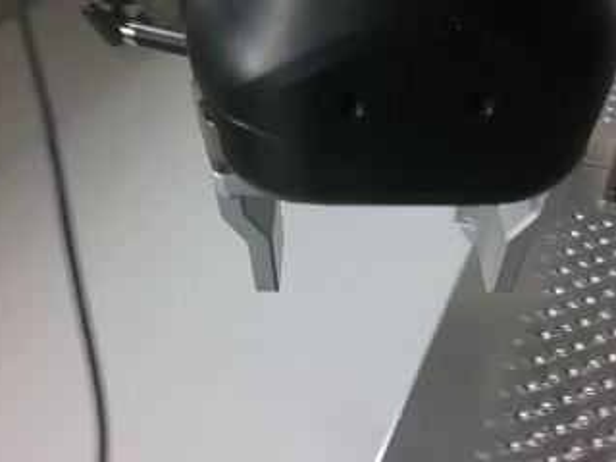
From the viewpoint of this photo, pixel (x=590, y=434) is 31.2 cm away.
Pixel (x=478, y=437) and pixel (x=426, y=416) sit about 3.0 cm from each other.
The distance of pixel (x=505, y=353) from pixel (x=549, y=403) is about 3.9 cm.
Pixel (x=590, y=434) and pixel (x=555, y=351) are 5.5 cm apart.
The distance from the camera to pixel (x=487, y=316) is 37.3 cm.
Judging by eye, pixel (x=478, y=437) is 31.4 cm from the camera.
